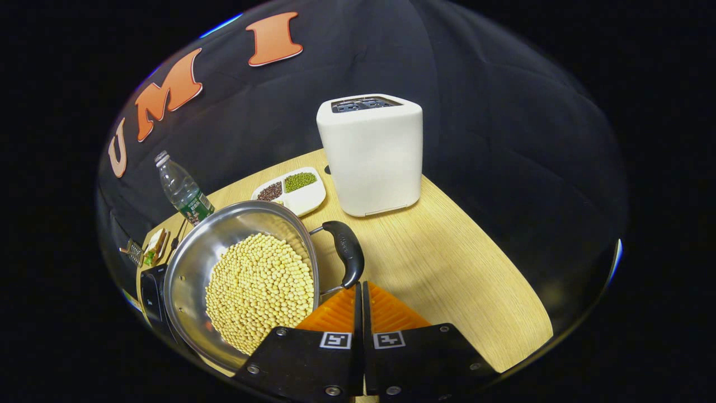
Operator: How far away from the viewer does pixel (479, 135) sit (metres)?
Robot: 0.430
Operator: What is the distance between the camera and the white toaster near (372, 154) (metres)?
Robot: 0.168
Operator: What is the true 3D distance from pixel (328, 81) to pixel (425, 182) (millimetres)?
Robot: 423
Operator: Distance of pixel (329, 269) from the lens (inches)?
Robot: 7.6
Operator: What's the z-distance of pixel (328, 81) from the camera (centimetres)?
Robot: 38.6
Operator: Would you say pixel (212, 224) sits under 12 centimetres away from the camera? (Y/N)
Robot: N
